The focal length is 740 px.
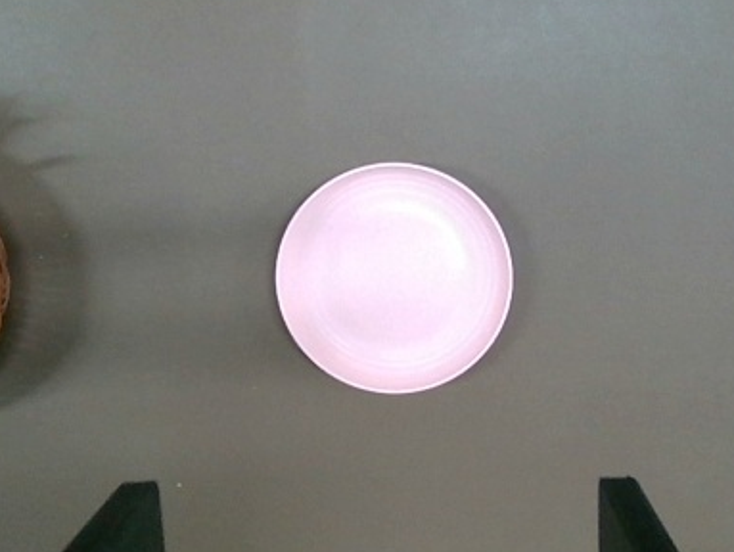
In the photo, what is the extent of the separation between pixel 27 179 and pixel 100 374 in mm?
181

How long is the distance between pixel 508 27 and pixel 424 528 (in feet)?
1.48

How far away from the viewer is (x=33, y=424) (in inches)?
27.57

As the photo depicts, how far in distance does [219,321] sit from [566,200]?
318 mm

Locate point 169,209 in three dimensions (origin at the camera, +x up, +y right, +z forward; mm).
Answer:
(57, -167, 645)

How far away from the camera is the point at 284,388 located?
67.4cm

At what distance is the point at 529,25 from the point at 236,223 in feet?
0.97

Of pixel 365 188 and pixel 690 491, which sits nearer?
pixel 365 188

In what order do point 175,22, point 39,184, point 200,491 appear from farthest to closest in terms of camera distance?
point 200,491, point 39,184, point 175,22

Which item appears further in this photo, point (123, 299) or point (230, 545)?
point (230, 545)

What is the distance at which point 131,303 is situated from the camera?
2.189ft

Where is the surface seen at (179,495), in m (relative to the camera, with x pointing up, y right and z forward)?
(-0.198, -0.169, 0.705)

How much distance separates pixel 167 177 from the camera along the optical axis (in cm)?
63.9

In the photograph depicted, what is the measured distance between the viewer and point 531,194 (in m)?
0.62

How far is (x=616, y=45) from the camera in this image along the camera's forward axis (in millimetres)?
585

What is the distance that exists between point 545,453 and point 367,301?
0.701 feet

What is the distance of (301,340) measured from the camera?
64.0cm

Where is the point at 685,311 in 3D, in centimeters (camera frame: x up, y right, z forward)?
(-3.1, 27.8, 63.1)

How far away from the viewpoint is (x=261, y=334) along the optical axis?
66.4cm

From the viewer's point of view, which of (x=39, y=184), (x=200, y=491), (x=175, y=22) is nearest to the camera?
(x=175, y=22)

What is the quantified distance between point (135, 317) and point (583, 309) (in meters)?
0.39

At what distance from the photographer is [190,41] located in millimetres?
612

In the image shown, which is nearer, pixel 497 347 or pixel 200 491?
pixel 497 347
